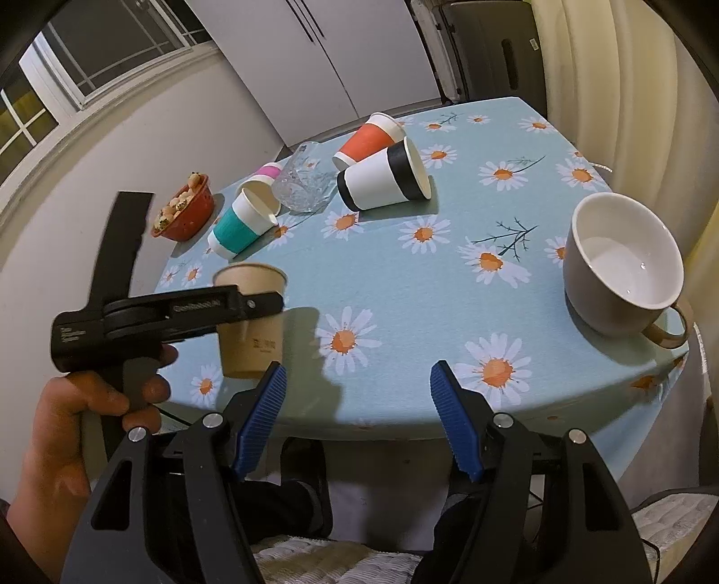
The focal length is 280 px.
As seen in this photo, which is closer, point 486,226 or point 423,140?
point 486,226

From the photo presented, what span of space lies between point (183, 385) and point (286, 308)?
7.35 inches

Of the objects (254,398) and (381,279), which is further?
(381,279)

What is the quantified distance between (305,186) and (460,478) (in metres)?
0.560

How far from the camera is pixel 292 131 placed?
1464mm

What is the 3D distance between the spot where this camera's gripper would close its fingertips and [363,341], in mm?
108

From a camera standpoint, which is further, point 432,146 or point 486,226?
point 432,146

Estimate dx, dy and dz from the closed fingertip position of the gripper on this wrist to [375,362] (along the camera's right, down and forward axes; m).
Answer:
(0.014, 0.016, 0.093)

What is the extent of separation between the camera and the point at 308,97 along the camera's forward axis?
49.74 inches

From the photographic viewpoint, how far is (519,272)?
20.7cm

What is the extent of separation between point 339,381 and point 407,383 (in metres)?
0.059

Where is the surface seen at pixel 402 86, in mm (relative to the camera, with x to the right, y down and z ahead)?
(257, -1180, 1191)

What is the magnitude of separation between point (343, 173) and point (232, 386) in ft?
0.875

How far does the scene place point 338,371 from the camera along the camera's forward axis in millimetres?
231

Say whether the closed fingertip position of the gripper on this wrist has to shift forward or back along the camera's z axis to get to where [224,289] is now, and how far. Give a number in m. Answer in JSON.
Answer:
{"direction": "forward", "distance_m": 0.021}

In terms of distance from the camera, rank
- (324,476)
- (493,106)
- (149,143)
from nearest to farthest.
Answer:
(493,106), (324,476), (149,143)

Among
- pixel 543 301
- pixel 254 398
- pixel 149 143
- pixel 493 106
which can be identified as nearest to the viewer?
pixel 254 398

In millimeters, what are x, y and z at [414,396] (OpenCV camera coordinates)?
(44, 74, 195)

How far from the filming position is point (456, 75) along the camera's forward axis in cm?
90.0

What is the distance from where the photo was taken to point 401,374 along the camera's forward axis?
209 millimetres

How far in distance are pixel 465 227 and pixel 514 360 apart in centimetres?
14.0

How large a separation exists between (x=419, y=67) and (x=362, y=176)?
1.411 m

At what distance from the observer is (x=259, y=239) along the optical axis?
15.37 inches

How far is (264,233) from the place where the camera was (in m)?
0.394

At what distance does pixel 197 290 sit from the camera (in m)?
0.138

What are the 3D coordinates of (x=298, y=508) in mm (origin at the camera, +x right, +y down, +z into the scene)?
(-111, 399, 405)

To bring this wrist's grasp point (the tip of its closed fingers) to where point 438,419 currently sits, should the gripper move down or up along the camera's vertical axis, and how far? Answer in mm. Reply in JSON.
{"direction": "down", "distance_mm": 52}
